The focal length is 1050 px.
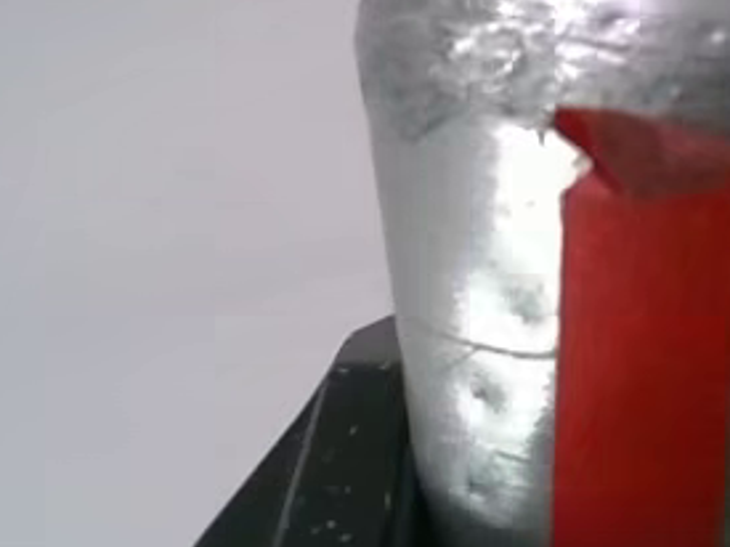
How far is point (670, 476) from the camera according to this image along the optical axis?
0.057 m

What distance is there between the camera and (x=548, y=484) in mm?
60

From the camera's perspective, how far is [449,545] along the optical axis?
68mm

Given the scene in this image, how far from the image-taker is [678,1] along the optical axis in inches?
2.07

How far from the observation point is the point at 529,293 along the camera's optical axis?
5.8 cm

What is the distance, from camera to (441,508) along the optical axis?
67mm

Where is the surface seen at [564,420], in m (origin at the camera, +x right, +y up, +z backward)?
(0.011, -0.008, -0.058)

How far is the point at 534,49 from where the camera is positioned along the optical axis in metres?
0.056

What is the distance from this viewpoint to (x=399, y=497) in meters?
0.067

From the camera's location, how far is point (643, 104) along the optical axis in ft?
0.176
